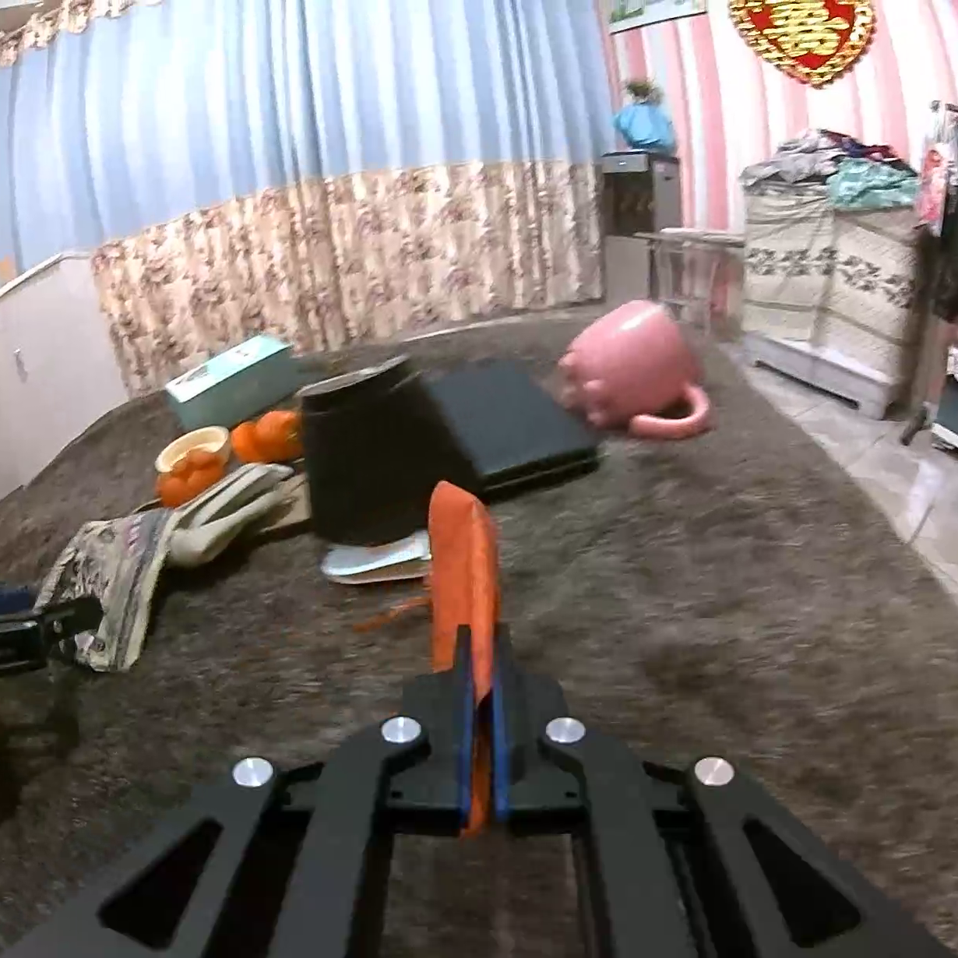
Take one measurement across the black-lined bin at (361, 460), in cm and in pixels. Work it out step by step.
Physical size ≈ 6.9 cm
Edges: (308, 477), (449, 432)
Size in pixels = √((449 - 308)² + (477 - 432)²) = 148 px
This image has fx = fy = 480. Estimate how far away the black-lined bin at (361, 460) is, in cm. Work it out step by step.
Distance from the camera = focal length · physical size / size in pixels = 480 · 6.9 / 148 = 22.4 cm
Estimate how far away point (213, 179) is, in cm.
156.2
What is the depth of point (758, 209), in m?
1.434
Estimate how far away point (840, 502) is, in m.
0.212
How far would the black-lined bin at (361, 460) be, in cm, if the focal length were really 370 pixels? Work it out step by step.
Distance from the camera = focal length · physical size / size in pixels = 370 · 6.9 / 148 = 17.2 cm
